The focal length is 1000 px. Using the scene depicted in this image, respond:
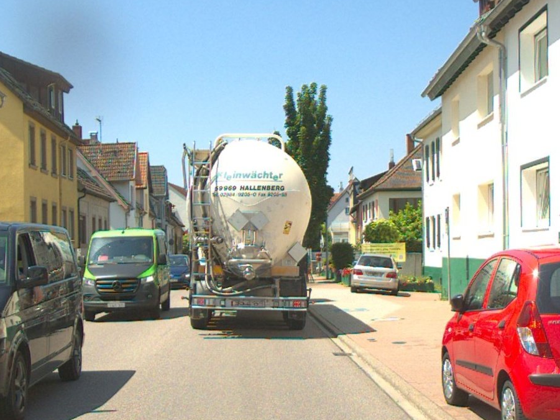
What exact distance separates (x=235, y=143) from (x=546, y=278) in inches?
420

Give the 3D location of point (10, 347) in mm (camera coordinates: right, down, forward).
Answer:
(-2545, 1236, 9351)

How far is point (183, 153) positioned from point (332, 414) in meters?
9.86

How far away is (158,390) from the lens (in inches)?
465

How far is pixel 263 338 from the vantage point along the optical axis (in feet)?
63.8

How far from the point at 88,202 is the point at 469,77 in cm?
2839

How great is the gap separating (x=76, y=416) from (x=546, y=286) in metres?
4.71

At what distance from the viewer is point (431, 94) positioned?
110 ft

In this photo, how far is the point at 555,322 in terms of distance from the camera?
25.2ft

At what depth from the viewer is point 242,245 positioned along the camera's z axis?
19.8m

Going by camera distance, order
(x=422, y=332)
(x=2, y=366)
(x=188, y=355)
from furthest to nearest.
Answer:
(x=422, y=332), (x=188, y=355), (x=2, y=366)

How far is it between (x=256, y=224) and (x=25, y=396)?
32.4 feet

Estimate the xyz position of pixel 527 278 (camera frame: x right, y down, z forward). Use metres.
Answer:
(1.99, 0.53, 8.11)

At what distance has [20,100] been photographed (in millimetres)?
37237

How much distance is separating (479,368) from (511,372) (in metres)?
0.69

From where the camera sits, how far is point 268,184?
1929cm

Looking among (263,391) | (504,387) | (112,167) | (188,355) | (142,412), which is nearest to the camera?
(504,387)

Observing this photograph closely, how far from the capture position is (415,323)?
72.0 ft

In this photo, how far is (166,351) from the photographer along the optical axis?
54.1 ft

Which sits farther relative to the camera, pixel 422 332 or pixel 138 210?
pixel 138 210

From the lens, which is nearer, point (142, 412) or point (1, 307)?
point (1, 307)

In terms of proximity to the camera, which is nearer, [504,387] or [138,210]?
[504,387]

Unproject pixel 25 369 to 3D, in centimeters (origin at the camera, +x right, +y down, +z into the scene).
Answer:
(-246, 148, 959)
